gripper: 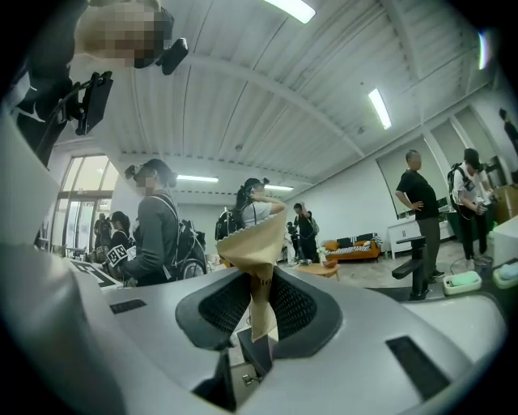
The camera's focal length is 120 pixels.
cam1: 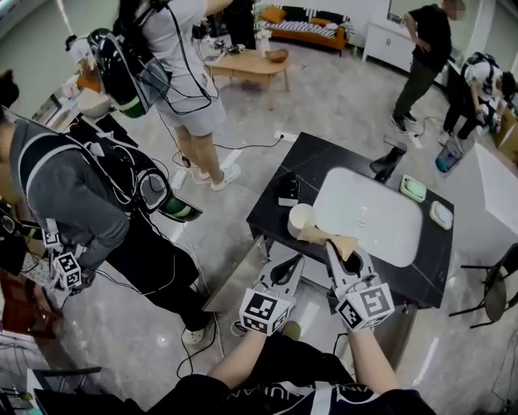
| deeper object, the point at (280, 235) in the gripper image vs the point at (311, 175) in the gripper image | the point at (311, 175) in the gripper image |
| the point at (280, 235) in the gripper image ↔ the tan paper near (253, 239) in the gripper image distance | 0.02 meters |
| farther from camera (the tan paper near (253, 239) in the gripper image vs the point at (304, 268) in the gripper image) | the point at (304, 268) in the gripper image |
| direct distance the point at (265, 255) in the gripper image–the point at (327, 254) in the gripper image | 3.84 meters |
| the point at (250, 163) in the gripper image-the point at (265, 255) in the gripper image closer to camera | the point at (265, 255) in the gripper image |
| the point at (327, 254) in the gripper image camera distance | 3.11 meters |
